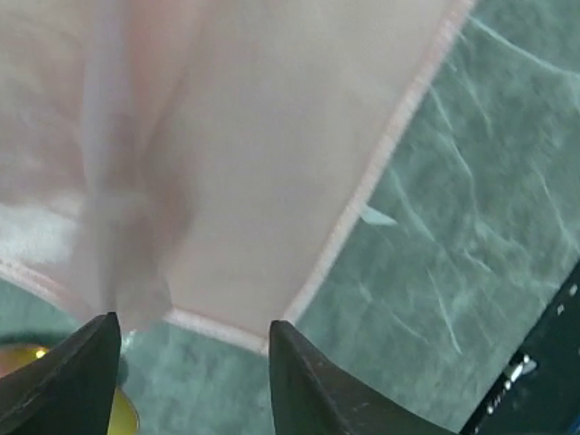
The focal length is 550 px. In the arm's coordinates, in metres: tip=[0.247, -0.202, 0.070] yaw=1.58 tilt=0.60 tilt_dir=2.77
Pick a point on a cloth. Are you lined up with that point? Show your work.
Cloth: pixel (143, 125)
Where the gripper would land if lowered straight down: (160, 262)
Offset right in the picture ~ -0.006 m
Offset up in the picture ~ 0.050 m
Picture right, in the arm's axes = (cos(yaw), sin(yaw)) = (cos(1.58), sin(1.58)) = (-0.009, 1.000)
Picture up, in the arm's axes = (-sin(yaw), cos(yaw)) = (-1.000, -0.009)
Move = offset right * picture right + offset up * picture up = -0.006 * (-0.009, 1.000) + 0.050 * (-1.000, -0.009) = (-0.050, -0.006) m
New position = tip + move = (0.247, -0.202) + (-0.050, -0.006) = (0.197, -0.208) m
Length of the move = sqrt((-0.050)**2 + (-0.006)**2) = 0.050 m
Lined up (within 0.02 m)? 0.050 >= 0.02, so no
